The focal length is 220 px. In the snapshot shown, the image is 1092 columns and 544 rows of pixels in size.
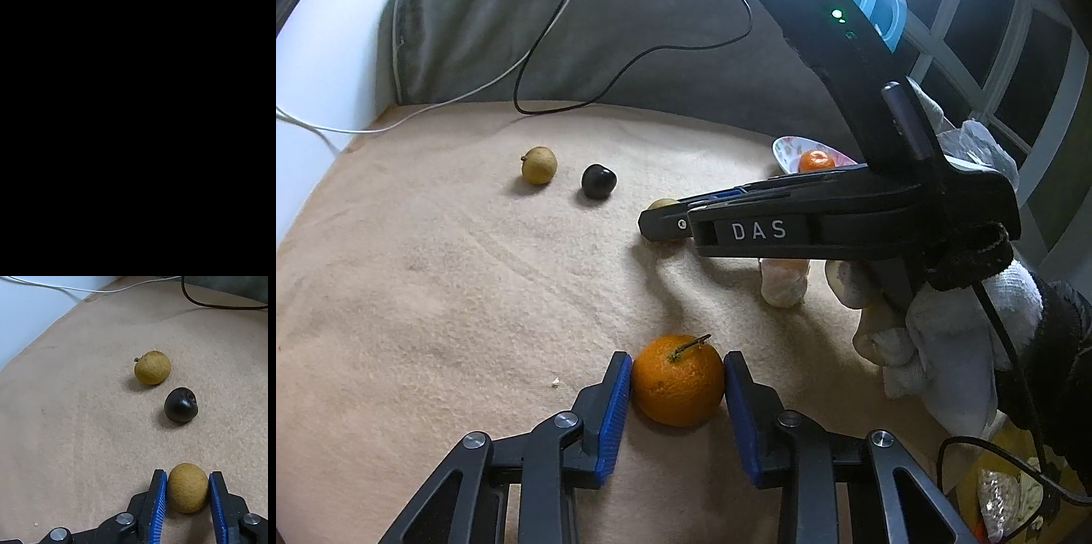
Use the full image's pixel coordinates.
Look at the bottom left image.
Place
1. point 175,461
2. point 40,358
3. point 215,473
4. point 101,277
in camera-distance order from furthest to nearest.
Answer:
point 101,277, point 40,358, point 175,461, point 215,473

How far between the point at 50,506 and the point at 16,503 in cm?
4.1

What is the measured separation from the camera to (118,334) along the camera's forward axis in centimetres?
24.3

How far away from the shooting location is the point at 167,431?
0.15m

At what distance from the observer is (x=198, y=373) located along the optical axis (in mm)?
171

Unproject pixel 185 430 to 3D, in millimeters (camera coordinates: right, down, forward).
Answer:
(35, 14, 145)

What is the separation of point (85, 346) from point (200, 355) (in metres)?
0.14

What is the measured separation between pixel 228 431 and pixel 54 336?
27.7 cm

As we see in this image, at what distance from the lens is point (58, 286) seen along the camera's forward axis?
0.30 meters

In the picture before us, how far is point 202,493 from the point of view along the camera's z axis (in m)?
0.10

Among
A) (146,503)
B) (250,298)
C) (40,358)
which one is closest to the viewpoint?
(146,503)

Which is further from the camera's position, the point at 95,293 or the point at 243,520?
the point at 95,293

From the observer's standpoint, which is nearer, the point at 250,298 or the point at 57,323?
the point at 250,298

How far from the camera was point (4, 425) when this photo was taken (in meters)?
0.22

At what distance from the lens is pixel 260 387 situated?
14.4 cm

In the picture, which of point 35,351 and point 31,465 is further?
point 35,351

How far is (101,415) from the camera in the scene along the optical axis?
0.583ft

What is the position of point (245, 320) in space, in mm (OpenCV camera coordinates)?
(113, -98, 196)

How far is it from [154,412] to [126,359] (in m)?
0.07

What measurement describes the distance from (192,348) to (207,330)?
3.1cm

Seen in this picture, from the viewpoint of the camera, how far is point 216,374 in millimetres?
165

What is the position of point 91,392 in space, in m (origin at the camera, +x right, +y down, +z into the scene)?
(-0.040, -0.016, 0.198)

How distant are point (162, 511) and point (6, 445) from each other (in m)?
0.18
